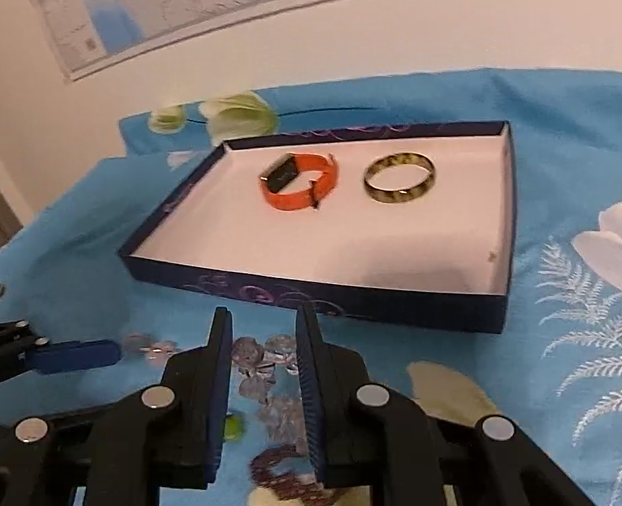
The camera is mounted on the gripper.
Judging by depth only, is pixel [181, 383] nearer to the viewer than pixel [515, 313]?
Yes
I'm trying to tell which is farther from the camera, pixel [370, 359] or pixel [263, 299].
Pixel [263, 299]
what depth is pixel [333, 101] at
Roughly 44.1 cm
What distance is pixel [107, 102] from the camera at?
Roughly 64.5 cm
Find the distance between pixel [34, 299] and the camera.
Roughly 36.0 cm
Report the point-to-point distance between pixel [370, 359] and pixel [181, 383].
Roughly 15.5 cm
